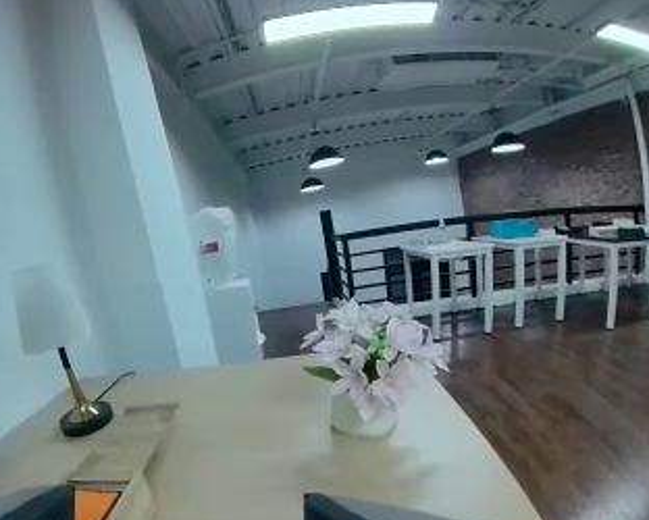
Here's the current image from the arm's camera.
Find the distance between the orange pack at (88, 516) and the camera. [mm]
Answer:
187 mm
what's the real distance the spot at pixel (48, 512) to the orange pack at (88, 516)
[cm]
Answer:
29.7 cm
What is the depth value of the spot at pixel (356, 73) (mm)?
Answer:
3894 mm
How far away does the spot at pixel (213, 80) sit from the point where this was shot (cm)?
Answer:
295.4 cm
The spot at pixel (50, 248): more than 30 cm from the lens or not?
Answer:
Yep
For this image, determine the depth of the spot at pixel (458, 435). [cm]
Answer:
45.2 cm
